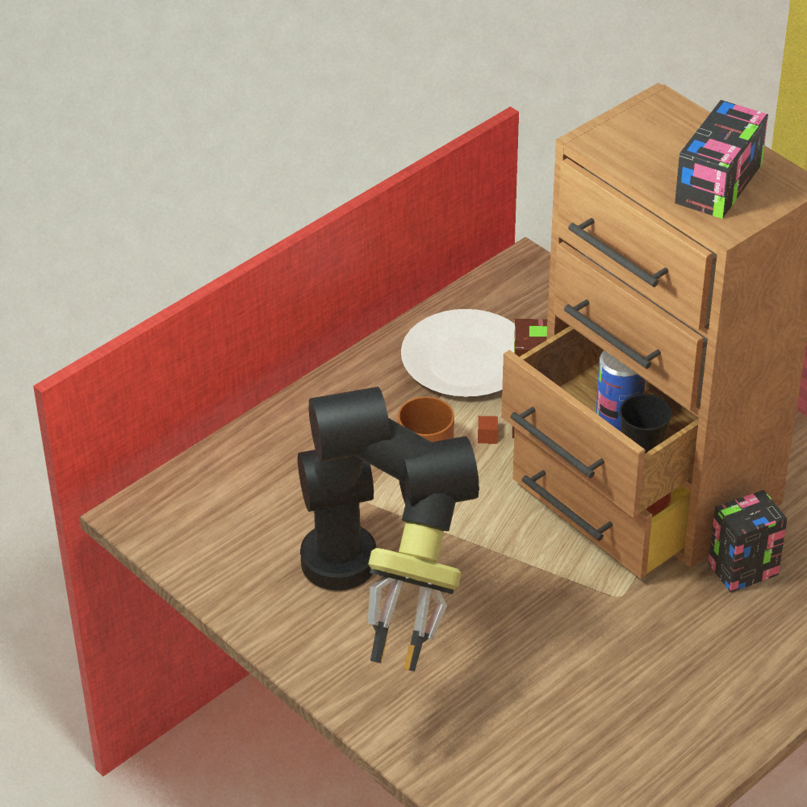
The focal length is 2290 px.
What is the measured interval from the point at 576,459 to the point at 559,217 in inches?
13.06

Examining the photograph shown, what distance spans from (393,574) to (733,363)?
54.1cm

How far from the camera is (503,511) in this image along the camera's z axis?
3.388 metres

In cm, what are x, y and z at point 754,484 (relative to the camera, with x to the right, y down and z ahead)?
(50.6, 11.7, 330.1)

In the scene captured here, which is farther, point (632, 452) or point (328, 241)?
point (328, 241)

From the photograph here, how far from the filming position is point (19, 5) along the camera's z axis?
553.3 cm

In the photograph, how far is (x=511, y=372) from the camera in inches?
126.89

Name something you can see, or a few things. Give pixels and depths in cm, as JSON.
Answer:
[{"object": "plate", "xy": [459, 352], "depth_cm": 363.7}]

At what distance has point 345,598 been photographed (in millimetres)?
3267

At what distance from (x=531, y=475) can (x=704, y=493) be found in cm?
28.3

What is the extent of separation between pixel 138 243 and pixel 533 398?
1.852 metres

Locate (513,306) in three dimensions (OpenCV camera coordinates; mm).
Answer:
(179, -158, 3724)

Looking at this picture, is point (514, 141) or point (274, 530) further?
point (514, 141)

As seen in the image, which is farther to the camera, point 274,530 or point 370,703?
point 274,530

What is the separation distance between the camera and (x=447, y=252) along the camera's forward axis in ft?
12.395

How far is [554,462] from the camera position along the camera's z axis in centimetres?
329.9

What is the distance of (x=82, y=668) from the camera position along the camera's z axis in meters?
3.668

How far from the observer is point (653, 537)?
3.230 m
